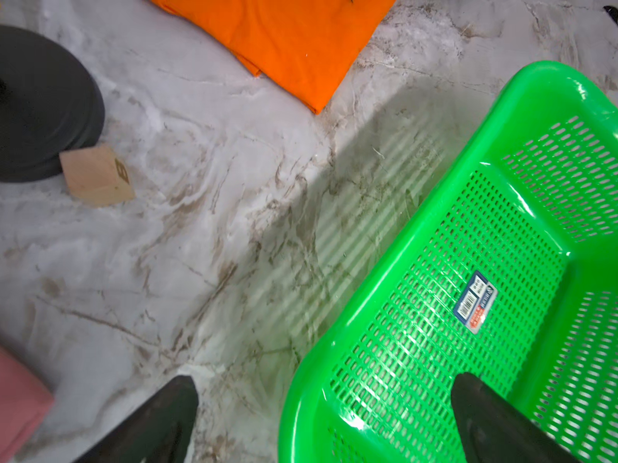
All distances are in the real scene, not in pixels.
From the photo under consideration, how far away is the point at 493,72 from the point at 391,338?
1.145ft

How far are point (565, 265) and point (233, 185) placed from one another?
0.389 m

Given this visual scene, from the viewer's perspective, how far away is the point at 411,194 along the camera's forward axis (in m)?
0.274

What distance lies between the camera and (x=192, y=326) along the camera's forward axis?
214 millimetres

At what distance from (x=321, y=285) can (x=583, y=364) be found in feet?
0.886

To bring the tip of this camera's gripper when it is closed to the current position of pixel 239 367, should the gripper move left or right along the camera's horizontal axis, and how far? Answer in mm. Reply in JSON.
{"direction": "left", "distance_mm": 63}

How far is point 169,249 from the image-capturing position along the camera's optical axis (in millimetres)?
221

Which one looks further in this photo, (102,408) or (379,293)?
(102,408)

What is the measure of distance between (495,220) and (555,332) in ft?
0.435

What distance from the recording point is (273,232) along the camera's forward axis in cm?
23.9

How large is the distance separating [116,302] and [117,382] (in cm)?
5.4

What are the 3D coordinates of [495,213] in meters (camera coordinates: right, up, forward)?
(0.215, 0.020, 0.283)

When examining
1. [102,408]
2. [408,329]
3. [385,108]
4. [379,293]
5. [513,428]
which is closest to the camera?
[513,428]

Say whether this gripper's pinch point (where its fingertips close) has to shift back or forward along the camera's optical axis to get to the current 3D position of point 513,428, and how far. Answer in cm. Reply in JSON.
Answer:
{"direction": "back", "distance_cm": 3.1}

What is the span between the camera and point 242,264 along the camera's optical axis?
229 mm

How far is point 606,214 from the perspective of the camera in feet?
0.813

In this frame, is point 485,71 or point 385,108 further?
point 485,71

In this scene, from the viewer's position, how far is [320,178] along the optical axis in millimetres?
258

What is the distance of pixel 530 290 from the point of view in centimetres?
27.8

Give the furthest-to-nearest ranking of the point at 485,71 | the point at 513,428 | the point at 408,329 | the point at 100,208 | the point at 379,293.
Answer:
1. the point at 485,71
2. the point at 408,329
3. the point at 100,208
4. the point at 379,293
5. the point at 513,428

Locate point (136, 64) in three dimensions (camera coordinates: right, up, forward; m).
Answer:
(-0.150, 0.137, 0.243)

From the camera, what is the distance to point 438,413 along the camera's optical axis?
235 millimetres

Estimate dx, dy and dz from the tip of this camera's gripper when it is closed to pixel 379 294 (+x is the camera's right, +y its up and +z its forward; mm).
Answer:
(35, 18, 55)

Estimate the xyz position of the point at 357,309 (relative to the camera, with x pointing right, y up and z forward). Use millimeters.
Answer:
(28, -41, 144)

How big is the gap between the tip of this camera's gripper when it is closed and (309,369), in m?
0.047

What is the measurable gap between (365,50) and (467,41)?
15.2 centimetres

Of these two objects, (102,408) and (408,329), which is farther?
(408,329)
